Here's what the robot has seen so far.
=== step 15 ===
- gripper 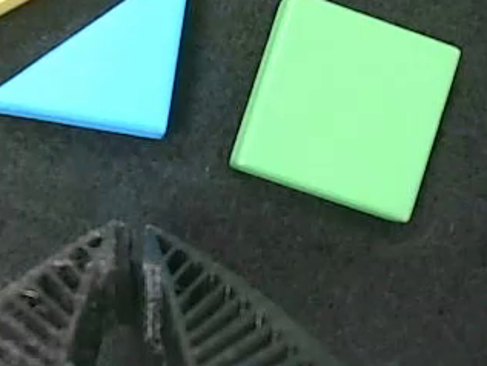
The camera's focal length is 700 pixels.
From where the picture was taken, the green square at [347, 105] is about 13.2 cm away.
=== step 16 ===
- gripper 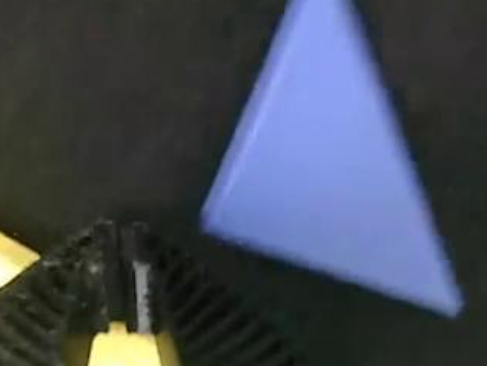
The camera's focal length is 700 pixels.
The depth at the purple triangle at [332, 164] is 11.5 cm.
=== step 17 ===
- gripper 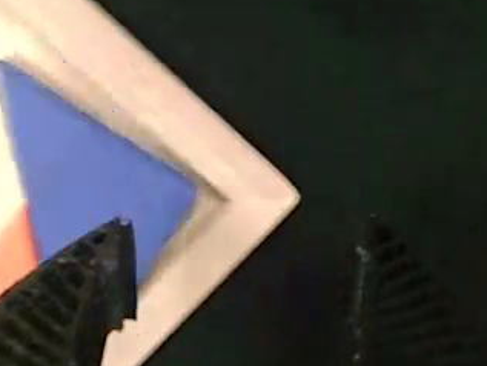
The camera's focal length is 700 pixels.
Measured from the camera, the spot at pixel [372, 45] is 14.8 cm away.
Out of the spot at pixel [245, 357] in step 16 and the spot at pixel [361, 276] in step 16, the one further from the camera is the spot at pixel [361, 276] in step 16.
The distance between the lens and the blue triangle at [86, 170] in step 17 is 14.1 cm.
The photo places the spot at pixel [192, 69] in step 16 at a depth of 11.4 cm.
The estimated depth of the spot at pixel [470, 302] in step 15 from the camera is 14.4 cm.
